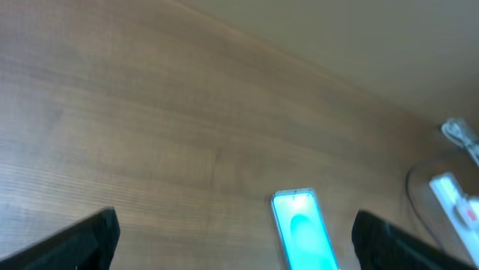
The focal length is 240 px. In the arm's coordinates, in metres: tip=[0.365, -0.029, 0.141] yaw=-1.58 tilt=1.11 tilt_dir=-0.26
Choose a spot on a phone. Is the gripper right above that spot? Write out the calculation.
Phone: at (296, 210)
Going straight down, the gripper lands at: (157, 264)
Gap right in the picture ≈ 0.156 m
Gap up in the picture ≈ 0.068 m
Picture right, in the arm's axes = (cos(yaw), sin(yaw)) = (cos(-1.58), sin(-1.58)) = (-0.009, -1.000)
Picture up, in the arm's axes = (-sin(yaw), cos(yaw)) = (1.000, -0.009)
Move = gap right × picture right + gap up × picture up = 0.156 × (-0.009, -1.000) + 0.068 × (1.000, -0.009) = (0.067, -0.157) m
Goal = tip + move = (0.365, -0.029) + (0.067, -0.157) = (0.432, -0.186) m
Length of the move = √(0.067² + (-0.157)²) = 0.171 m
Lined up (within 0.02 m)? 0.171 ≥ 0.02, so no
